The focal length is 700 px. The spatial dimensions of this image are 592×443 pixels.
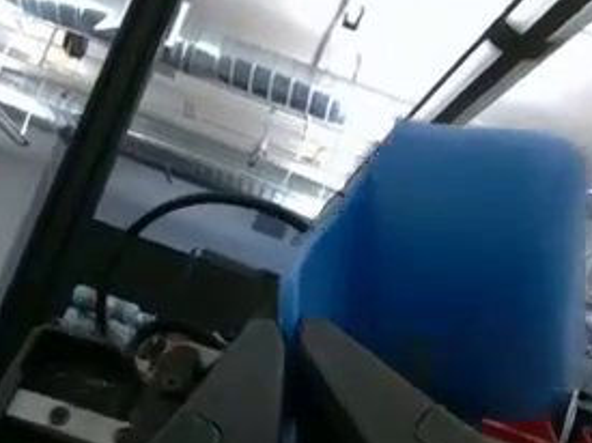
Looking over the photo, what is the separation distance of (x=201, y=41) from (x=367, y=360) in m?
3.569

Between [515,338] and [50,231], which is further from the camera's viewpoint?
[50,231]

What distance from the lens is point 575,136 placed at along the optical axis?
3.563 metres

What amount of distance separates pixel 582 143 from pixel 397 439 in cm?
381.5

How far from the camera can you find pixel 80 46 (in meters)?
4.056

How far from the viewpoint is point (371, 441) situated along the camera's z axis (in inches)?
2.65

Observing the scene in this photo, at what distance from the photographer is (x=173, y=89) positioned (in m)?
4.063

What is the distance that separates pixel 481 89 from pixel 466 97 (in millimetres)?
91

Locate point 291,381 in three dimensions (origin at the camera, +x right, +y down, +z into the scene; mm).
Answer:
(-1, 21, 92)

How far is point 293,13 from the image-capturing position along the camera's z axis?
3271 mm

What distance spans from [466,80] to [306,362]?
223.2 cm

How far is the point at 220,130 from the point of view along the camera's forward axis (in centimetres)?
437.7

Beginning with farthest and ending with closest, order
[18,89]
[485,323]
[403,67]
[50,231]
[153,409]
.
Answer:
[18,89]
[403,67]
[50,231]
[153,409]
[485,323]

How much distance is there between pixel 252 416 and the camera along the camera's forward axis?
7.1 centimetres

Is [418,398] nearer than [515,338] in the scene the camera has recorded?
Yes

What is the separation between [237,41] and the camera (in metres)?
3.538

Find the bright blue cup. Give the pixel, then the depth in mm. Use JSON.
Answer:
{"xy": [453, 267], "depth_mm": 148}

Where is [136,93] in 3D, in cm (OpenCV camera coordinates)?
(-12.9, -10.2, 54.8)
